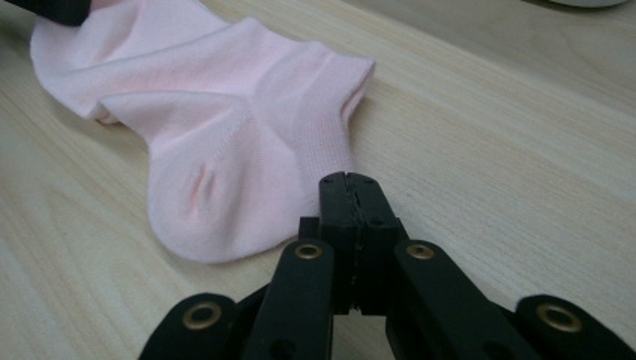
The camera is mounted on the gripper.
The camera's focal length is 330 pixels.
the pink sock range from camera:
0.123 meters
